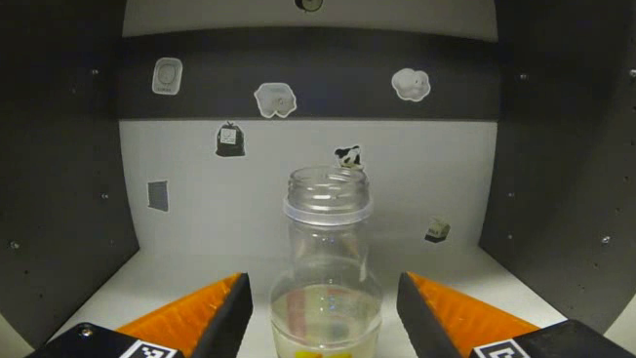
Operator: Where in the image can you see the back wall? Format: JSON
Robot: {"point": [278, 98]}
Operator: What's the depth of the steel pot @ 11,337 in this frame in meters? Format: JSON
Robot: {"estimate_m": null}
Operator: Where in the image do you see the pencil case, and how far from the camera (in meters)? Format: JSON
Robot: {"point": null, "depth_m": null}
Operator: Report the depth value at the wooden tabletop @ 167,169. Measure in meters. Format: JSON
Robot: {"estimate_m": null}
